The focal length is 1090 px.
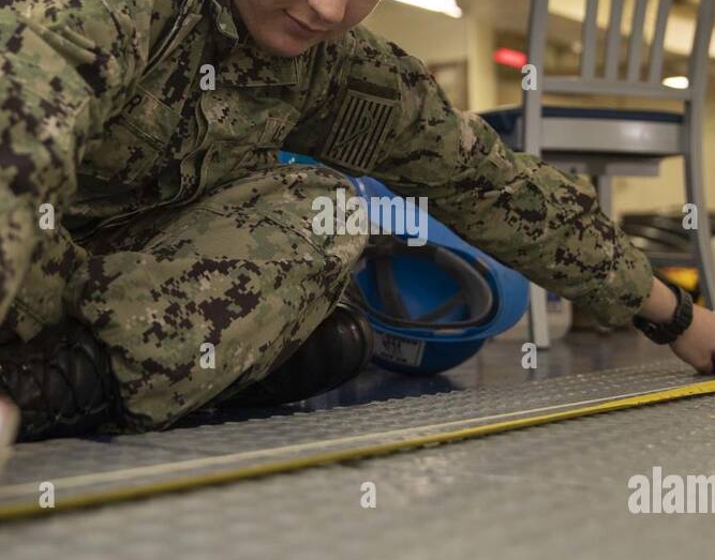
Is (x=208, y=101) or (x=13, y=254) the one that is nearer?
(x=13, y=254)

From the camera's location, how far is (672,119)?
3.02 meters

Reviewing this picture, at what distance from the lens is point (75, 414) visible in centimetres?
128

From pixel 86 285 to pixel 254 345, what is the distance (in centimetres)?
22

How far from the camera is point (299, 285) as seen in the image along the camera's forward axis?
4.71ft

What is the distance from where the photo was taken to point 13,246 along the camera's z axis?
0.83 meters

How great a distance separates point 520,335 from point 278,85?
7.22 feet

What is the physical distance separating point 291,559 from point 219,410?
35.5 inches

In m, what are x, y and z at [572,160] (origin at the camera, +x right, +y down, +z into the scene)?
(0.60, -0.33, 3.01)

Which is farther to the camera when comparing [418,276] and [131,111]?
[418,276]

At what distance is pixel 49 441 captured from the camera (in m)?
1.24

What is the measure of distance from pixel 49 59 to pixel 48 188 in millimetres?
125

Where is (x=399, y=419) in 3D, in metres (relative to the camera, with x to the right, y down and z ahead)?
(0.05, 0.18, 1.39)

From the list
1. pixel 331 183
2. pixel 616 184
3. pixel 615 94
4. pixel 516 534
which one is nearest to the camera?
pixel 516 534

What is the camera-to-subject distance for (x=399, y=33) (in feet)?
32.6

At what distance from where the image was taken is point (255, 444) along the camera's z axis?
3.90ft

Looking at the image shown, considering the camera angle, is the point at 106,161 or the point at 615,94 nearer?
the point at 106,161

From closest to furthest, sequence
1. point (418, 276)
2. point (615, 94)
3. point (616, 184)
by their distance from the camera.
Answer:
point (418, 276)
point (615, 94)
point (616, 184)

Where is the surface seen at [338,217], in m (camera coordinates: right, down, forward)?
(-0.03, -0.09, 1.57)

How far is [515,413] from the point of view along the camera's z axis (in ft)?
4.65

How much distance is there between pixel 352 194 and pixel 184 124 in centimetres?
31

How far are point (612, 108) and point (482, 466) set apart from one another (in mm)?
1996

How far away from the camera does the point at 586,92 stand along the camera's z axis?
2.90 m
